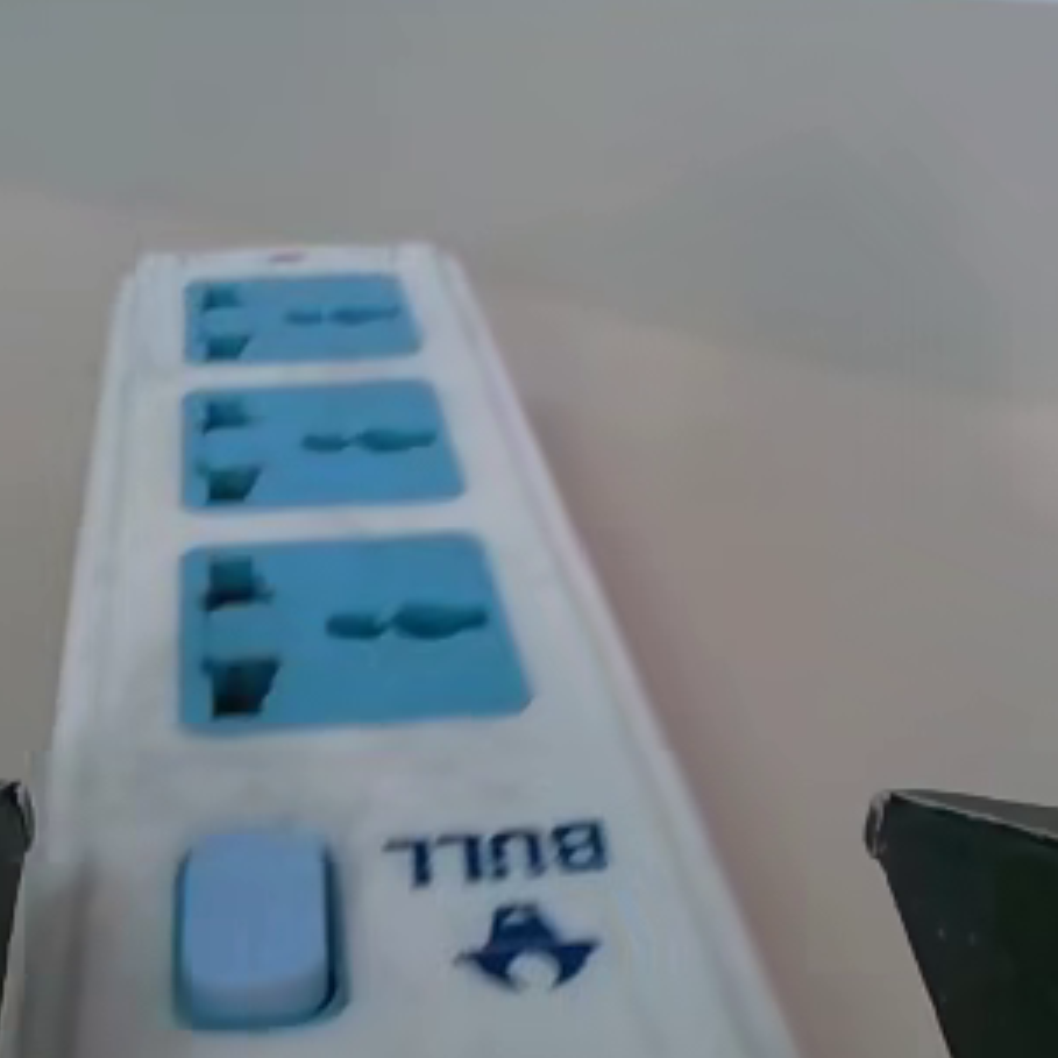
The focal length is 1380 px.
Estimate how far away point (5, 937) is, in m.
0.095
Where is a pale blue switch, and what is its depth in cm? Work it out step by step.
Pixel: (256, 895)
Endpoints: (176, 928), (333, 928)
Size in pixels = 333 - 176 = 157 px
Actual size ~ 1.2 cm
Distance = focal length * actual size / size in pixels = 1380 * 1.2 / 157 = 10.5 cm
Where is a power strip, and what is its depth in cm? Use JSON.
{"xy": [403, 1028], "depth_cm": 10.0}
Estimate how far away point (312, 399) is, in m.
0.185
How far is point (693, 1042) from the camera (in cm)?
10.0
